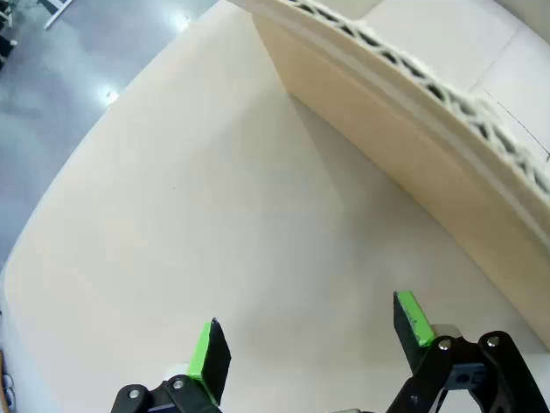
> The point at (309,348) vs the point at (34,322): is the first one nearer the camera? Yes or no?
yes
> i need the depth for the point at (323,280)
approx. 9.5 in
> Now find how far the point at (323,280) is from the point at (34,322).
approx. 14.7 in
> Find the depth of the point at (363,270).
approx. 9.2 in
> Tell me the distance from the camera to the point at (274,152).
approx. 10.4 in
